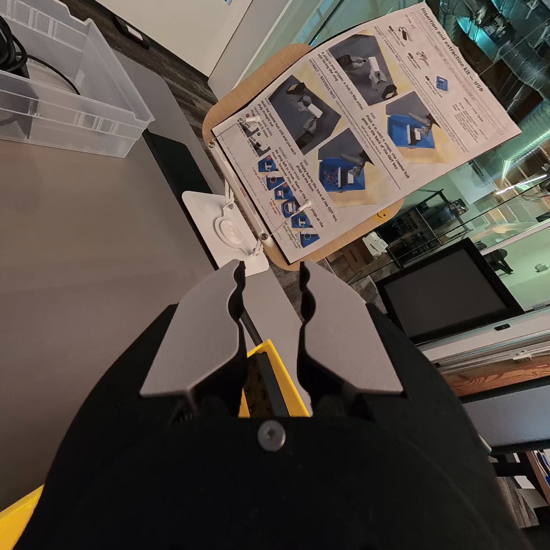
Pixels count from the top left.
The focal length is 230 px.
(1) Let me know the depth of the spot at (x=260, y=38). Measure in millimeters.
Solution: Depth: 2540 mm.
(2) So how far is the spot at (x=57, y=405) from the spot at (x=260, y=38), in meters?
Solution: Somewhere around 3.583 m.
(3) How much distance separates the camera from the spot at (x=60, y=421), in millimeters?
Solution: Close to 221 mm.
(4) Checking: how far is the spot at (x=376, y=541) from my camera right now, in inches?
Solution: Around 1.5 in.
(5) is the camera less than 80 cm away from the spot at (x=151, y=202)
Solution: Yes
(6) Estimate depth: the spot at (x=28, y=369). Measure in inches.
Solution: Roughly 8.8 in.
